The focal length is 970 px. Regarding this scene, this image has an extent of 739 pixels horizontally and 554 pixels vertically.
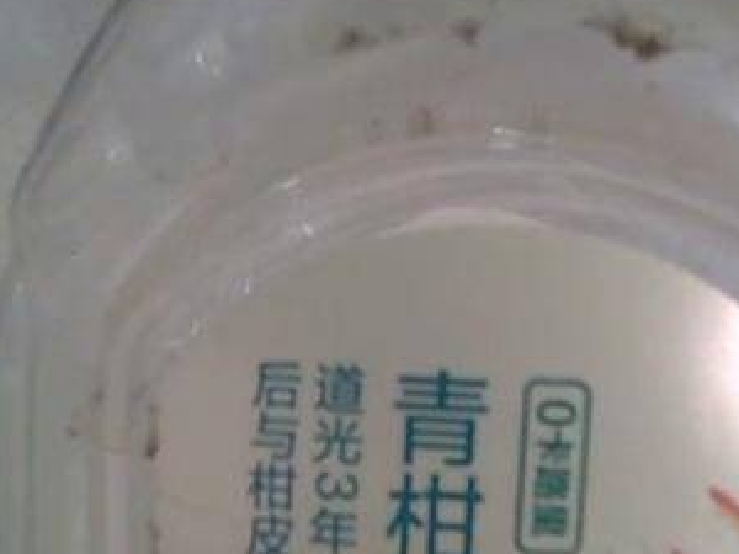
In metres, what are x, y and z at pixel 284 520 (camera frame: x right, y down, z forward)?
(-0.004, 0.011, 0.044)

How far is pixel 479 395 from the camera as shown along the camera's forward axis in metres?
0.045

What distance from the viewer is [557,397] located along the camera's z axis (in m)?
0.045

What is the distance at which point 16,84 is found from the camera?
0.348 metres

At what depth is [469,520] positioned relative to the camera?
0.143 ft

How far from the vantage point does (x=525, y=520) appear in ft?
0.143

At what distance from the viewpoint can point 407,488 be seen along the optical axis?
44mm

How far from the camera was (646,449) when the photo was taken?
4.4cm

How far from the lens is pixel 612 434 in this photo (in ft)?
0.145

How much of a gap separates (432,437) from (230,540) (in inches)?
0.41

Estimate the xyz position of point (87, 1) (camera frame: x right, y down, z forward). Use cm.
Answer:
(-10.6, -10.4, 37.1)

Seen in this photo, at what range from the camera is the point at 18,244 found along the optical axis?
0.303 meters

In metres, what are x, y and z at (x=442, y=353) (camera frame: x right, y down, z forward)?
(0.003, 0.004, 0.045)
